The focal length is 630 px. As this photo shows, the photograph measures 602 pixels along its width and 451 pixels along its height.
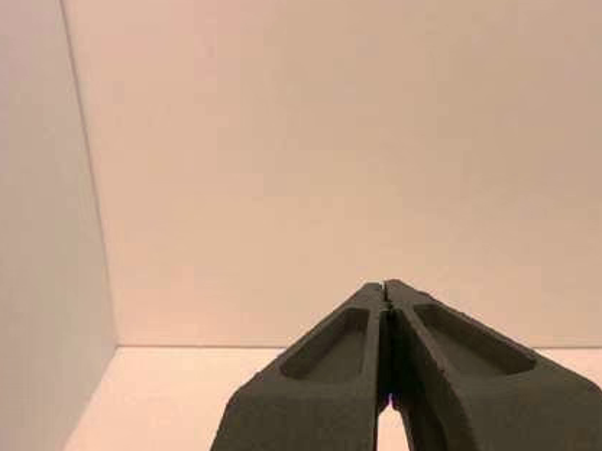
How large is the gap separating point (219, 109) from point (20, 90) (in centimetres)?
17.0

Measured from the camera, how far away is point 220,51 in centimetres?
57.7

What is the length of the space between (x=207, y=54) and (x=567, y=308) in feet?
1.489

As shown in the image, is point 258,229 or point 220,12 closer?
point 220,12

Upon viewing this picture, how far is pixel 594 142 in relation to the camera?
57.4cm

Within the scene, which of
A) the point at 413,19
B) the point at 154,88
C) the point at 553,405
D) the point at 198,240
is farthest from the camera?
the point at 198,240

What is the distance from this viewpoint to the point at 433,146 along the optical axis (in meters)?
0.592

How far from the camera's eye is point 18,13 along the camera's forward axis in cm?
52.3

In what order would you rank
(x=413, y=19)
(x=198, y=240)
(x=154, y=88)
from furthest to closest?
(x=198, y=240) > (x=154, y=88) > (x=413, y=19)

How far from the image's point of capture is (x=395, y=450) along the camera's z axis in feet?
1.893

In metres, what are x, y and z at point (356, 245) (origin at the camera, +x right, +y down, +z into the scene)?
(0.058, 0.020, 0.646)

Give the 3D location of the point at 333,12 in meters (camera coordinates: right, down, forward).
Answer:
(0.030, -0.190, 0.550)

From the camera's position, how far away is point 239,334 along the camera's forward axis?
0.711 m

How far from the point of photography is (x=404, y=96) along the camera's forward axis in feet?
1.882

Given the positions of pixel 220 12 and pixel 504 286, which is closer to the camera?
pixel 220 12

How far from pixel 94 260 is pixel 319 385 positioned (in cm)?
61.2

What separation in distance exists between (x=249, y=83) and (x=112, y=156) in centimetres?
16.1

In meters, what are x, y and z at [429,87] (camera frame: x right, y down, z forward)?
(0.119, -0.128, 0.567)

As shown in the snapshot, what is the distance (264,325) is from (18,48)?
367 millimetres

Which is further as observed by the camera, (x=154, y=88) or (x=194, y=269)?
(x=194, y=269)

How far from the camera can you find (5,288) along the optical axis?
0.516 meters

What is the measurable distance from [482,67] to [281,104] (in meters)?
0.189

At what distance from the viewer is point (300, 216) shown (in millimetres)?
638
